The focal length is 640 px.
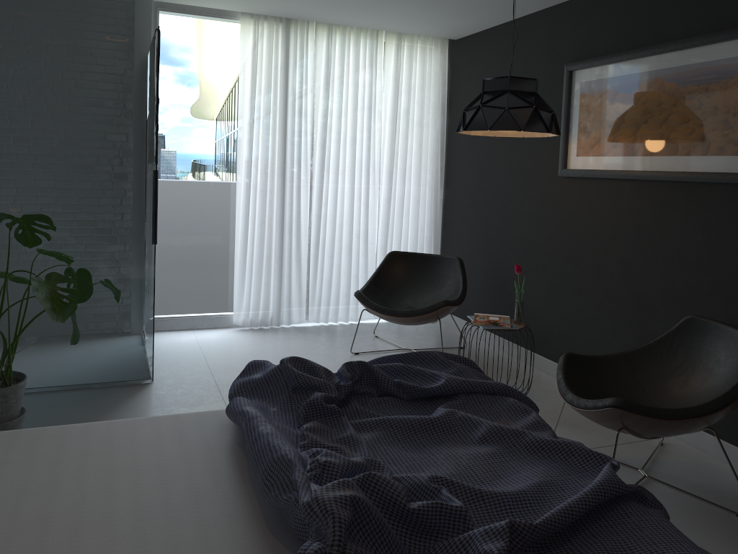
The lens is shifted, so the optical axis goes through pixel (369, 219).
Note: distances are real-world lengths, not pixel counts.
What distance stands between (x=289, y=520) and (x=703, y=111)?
2.80 metres

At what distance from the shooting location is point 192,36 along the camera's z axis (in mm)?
4926

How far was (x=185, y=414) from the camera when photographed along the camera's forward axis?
225 centimetres

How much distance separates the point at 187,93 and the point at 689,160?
140 inches

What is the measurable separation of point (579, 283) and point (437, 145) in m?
2.07

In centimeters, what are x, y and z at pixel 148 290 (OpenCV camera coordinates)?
(-130, 42, 377)

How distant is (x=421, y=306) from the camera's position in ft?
15.7

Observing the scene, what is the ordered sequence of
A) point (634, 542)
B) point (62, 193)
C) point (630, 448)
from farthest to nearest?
1. point (62, 193)
2. point (630, 448)
3. point (634, 542)

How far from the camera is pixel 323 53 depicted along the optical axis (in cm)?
521

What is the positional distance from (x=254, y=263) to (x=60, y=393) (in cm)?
188

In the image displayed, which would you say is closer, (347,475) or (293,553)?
(293,553)

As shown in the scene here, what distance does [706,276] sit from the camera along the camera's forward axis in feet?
10.4

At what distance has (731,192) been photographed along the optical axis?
9.96 ft

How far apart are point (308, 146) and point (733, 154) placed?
3.15 metres

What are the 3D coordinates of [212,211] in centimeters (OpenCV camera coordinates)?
(-125, -7, 510)

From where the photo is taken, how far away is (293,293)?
208 inches

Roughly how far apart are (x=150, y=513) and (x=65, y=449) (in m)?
0.51

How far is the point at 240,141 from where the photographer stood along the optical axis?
16.4 ft

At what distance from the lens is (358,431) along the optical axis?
6.43 feet

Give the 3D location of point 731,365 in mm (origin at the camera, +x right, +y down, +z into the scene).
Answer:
(1595, 639, 2804)

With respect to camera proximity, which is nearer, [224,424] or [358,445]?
[358,445]

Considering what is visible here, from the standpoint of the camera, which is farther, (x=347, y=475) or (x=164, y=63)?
(x=164, y=63)

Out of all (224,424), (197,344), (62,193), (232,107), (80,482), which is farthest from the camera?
(232,107)
